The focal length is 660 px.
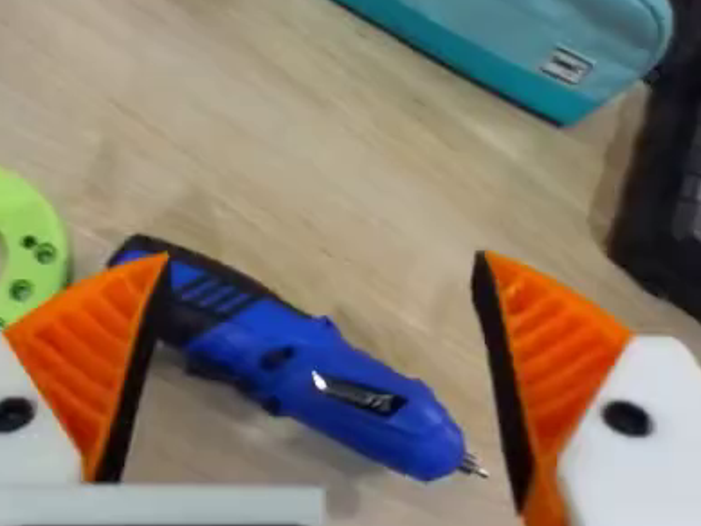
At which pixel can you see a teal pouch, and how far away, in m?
(496,0), 0.385 m

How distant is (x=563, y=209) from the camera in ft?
1.49

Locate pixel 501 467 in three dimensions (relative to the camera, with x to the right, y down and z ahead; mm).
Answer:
(88, 119, 398)

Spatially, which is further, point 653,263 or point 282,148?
point 653,263

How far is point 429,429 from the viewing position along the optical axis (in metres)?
0.33

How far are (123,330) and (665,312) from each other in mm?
428

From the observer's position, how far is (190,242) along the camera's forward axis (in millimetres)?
337

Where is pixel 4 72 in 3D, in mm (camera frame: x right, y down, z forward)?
(-170, -93, 309)

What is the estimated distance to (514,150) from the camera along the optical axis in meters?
0.44

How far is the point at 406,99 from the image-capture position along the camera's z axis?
0.41m

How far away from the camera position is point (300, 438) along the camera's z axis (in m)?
0.35

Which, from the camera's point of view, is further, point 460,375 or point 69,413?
point 460,375

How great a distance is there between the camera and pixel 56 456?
10.8cm

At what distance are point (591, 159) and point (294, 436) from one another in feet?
0.94

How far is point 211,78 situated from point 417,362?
19.9cm

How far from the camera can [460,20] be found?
394 millimetres

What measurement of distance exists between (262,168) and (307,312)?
83 mm

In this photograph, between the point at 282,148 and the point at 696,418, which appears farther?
the point at 282,148

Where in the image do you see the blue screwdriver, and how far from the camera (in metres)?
(298, 361), 0.311 metres
